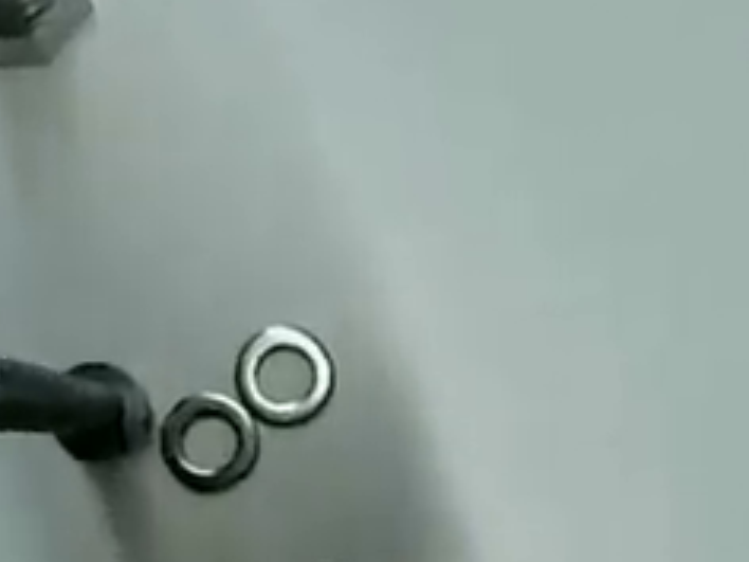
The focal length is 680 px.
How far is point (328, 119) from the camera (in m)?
0.14
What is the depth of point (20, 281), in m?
0.14
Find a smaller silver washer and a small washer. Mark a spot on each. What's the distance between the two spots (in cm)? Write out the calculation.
Smaller silver washer: pixel (277, 341), depth ~ 13.2 cm
Small washer: pixel (207, 404), depth ~ 12.9 cm
Gap across the image ~ 1.8 cm
Depth gap = 13.2 - 12.9 = 0.3 cm
Total distance = sqrt(gap across the image**2 + depth gap**2) = sqrt(1.8**2 + 0.3**2) = 1.8 cm
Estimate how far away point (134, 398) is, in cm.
12.7
